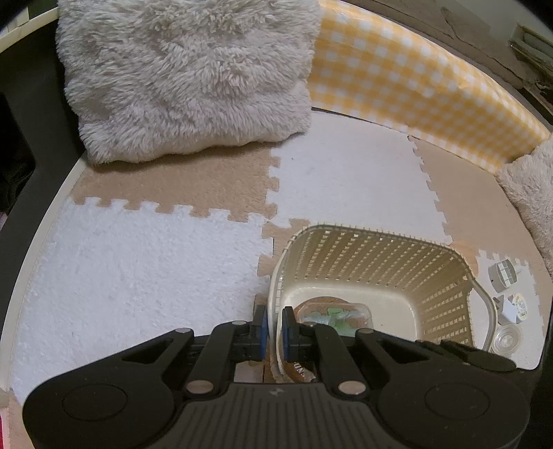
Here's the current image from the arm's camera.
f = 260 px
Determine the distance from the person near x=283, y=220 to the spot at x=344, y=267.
Not in frame
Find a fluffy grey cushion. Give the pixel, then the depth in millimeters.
x=186, y=76, 226 millimetres
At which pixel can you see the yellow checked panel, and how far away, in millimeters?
x=408, y=79, 343 millimetres
